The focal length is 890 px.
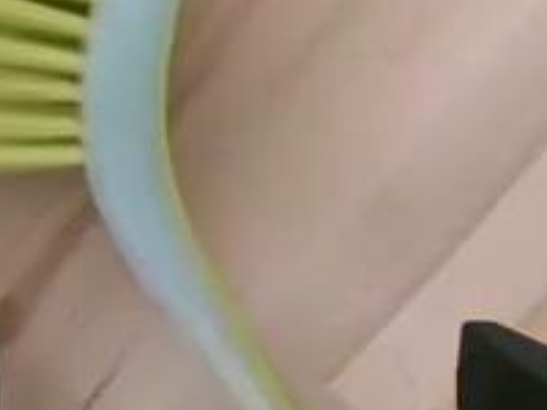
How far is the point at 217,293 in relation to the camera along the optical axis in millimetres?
187

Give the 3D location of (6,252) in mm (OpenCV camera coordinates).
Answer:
(-61, 11, 195)

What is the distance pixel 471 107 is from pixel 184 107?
64 mm

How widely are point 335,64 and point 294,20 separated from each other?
0.01 metres

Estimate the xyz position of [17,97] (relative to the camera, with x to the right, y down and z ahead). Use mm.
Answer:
(-49, -20, 163)

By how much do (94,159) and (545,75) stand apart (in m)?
0.10

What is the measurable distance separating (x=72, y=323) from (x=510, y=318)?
0.10 meters

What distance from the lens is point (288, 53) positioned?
0.20m

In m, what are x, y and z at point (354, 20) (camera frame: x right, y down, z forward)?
(0.017, -0.040, 0.197)

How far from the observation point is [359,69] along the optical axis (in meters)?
0.20

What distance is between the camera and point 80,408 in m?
0.20

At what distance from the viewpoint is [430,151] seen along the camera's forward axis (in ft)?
0.67

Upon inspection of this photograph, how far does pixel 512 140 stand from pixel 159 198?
82 millimetres

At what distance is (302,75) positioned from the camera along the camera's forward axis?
0.648 ft

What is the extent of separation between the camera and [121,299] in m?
0.20

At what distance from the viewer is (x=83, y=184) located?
195 mm

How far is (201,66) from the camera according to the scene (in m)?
0.19
